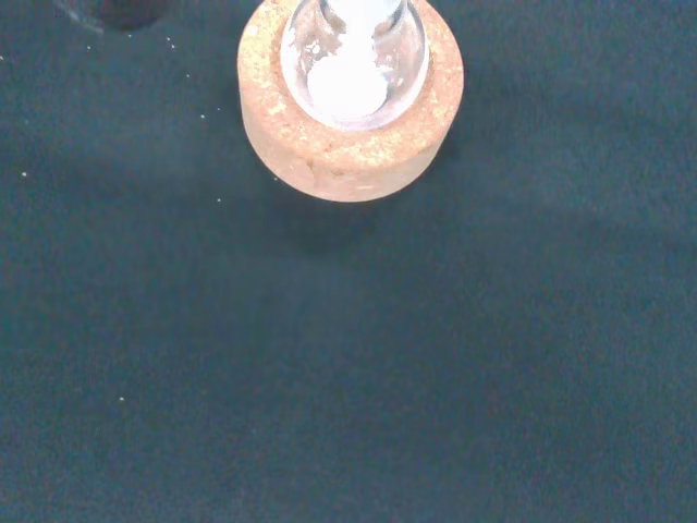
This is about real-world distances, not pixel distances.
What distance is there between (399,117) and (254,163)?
5.7 cm

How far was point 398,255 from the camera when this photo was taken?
0.24 metres

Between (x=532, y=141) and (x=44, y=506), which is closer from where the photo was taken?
(x=44, y=506)

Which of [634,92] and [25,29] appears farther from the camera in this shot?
[634,92]

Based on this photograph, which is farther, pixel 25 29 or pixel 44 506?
pixel 25 29

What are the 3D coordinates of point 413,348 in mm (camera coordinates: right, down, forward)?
(22, 30, 233)

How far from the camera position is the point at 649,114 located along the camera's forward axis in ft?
0.90

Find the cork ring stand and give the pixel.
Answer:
[326,163]

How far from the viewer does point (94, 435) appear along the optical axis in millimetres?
211

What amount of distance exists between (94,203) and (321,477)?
12.2 cm

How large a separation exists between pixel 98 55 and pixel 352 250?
121mm

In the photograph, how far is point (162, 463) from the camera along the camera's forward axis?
0.21 m

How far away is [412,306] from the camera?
9.35 inches

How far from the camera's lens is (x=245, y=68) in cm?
22.6

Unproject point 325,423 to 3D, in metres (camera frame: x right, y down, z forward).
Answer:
(-0.009, 0.054, 0.221)

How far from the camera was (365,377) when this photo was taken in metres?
0.23

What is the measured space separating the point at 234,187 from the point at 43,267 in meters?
0.07

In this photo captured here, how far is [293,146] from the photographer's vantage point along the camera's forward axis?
219 mm
